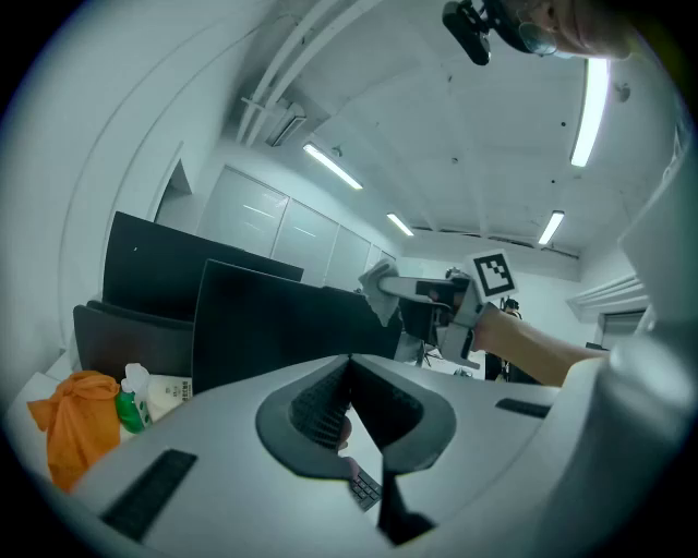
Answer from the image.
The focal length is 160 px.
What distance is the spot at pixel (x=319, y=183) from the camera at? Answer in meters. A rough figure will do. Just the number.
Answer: 3.0
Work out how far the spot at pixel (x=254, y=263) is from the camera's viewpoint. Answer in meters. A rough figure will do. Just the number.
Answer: 0.5
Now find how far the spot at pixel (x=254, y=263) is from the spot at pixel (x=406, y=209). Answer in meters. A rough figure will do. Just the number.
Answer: 4.8
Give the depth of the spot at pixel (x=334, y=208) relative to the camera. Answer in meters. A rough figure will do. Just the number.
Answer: 3.3
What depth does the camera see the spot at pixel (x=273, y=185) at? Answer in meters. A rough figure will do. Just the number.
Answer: 2.4
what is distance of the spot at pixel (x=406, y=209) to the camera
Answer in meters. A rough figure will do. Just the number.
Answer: 4.4
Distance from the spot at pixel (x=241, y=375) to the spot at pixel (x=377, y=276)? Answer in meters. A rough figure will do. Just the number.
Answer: 0.3
